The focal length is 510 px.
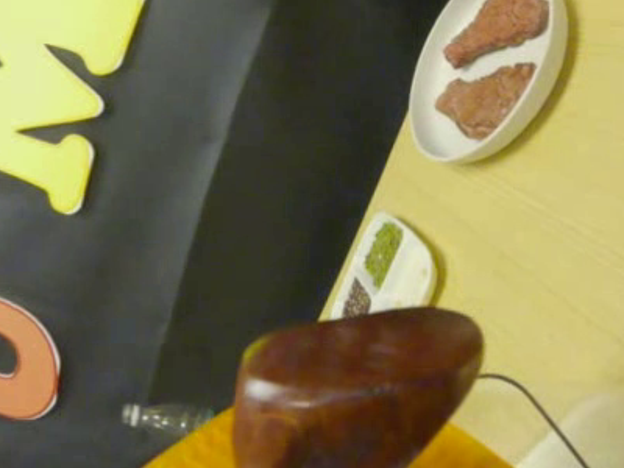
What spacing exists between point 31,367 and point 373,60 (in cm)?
73.7

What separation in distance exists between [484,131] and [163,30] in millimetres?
445

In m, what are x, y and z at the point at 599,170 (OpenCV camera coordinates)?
(0.177, -0.040, 0.272)

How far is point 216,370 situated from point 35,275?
0.312 metres

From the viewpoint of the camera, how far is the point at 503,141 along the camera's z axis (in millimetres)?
354

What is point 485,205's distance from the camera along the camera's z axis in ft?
1.258

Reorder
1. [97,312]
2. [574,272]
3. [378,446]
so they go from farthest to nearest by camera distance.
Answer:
[97,312]
[574,272]
[378,446]

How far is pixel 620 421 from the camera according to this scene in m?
0.198

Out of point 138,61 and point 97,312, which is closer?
point 138,61

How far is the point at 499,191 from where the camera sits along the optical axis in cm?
36.8

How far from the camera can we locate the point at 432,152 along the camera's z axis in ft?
1.392

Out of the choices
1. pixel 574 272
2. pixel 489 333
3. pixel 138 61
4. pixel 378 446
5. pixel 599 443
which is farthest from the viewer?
pixel 138 61

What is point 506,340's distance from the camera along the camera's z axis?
319 mm

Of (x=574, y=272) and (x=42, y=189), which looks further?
(x=42, y=189)

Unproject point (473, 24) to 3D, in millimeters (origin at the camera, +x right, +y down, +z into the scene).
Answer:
(151, -218, 413)

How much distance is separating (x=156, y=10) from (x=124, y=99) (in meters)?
0.142

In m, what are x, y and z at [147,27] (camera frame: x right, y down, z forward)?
(-0.218, -0.303, 0.584)

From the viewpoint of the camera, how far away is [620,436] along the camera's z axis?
0.194 m

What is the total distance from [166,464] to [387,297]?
0.381 m

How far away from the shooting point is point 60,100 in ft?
1.977

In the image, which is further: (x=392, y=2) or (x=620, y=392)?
(x=392, y=2)

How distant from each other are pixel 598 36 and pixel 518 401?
0.927 feet

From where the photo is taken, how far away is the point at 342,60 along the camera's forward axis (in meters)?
0.621
